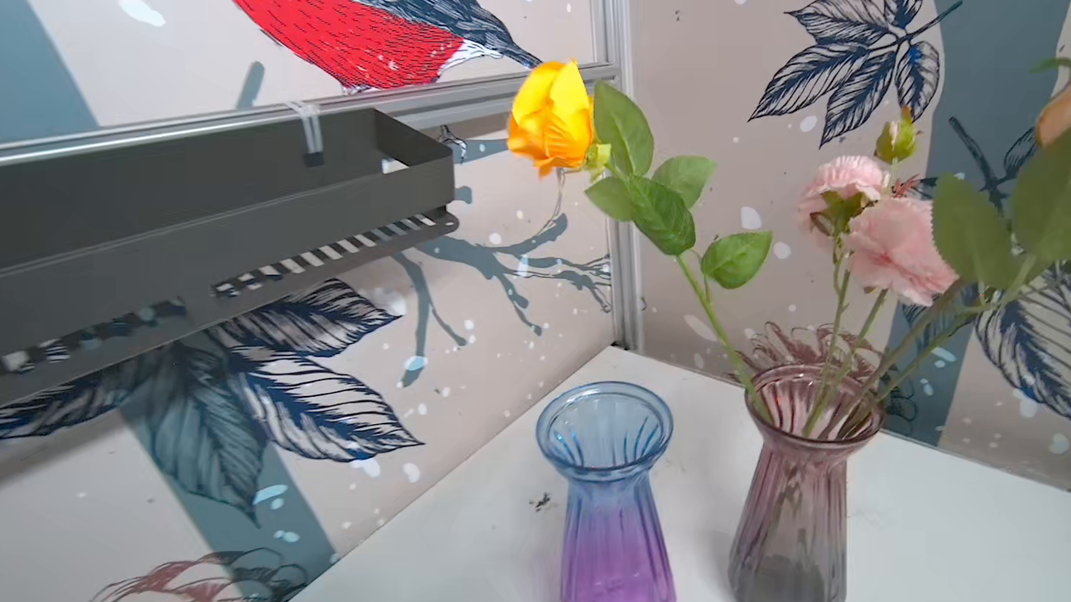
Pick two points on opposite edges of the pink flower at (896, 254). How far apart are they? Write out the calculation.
True size: about 6.7 cm
Edges: (878, 203), (913, 302)
Size in the image = sqrt((913 - 878)^2 + (302 - 203)^2) = 105 px
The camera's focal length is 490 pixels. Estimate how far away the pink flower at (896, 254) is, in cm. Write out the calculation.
Distance = focal length * true size / size in the image = 490 * 6.7 / 105 = 31.3 cm
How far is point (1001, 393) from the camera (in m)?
0.598
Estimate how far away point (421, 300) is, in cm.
59.4
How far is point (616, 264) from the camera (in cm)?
86.4
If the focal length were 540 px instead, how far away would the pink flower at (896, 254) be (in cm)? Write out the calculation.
Distance = focal length * true size / size in the image = 540 * 6.7 / 105 = 34.5 cm
